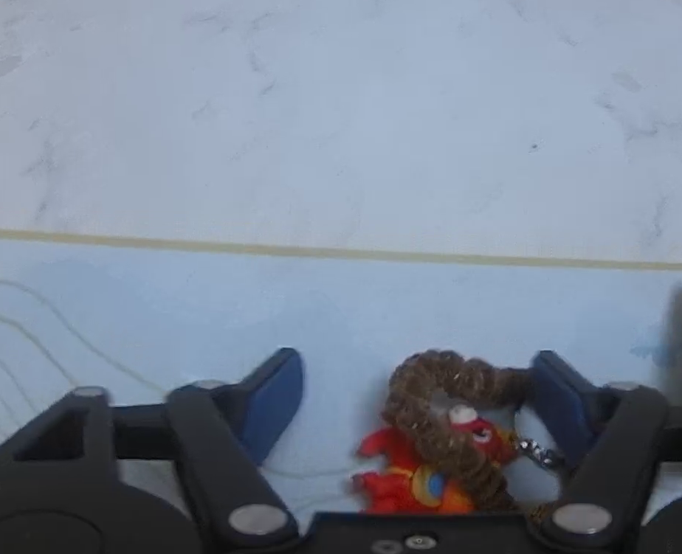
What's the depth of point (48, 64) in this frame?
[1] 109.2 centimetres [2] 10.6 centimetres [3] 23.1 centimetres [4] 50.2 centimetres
3
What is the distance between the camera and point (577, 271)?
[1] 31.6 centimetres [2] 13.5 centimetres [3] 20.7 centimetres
3
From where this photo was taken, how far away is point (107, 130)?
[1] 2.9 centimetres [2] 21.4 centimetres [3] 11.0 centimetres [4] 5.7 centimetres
2
